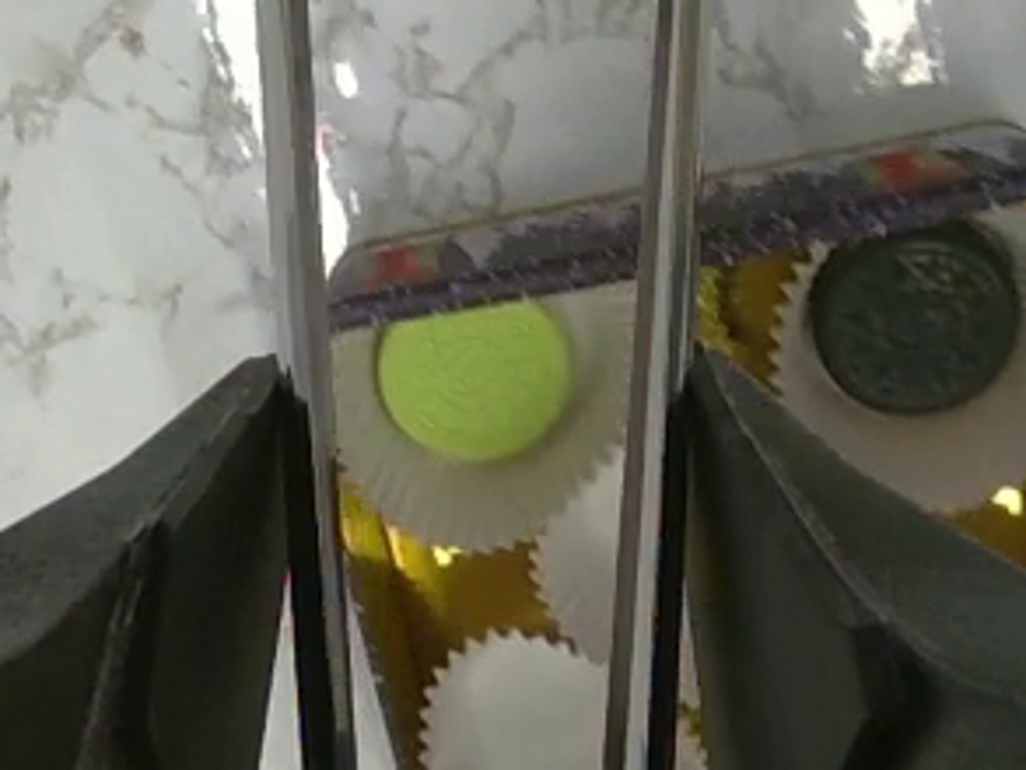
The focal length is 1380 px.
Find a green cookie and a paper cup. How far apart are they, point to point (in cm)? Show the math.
Green cookie: pixel (470, 383), depth ~ 31.5 cm
Paper cup: pixel (520, 708), depth ~ 31.7 cm
Offset across the image ~ 7.6 cm
Depth offset = 31.7 - 31.5 = 0.2 cm
Straight-line distance = sqrt(offset across the image**2 + depth offset**2) = sqrt(7.6**2 + 0.2**2) = 7.6 cm
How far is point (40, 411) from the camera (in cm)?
33.5
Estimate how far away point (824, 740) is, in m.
0.081
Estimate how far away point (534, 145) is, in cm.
31.5
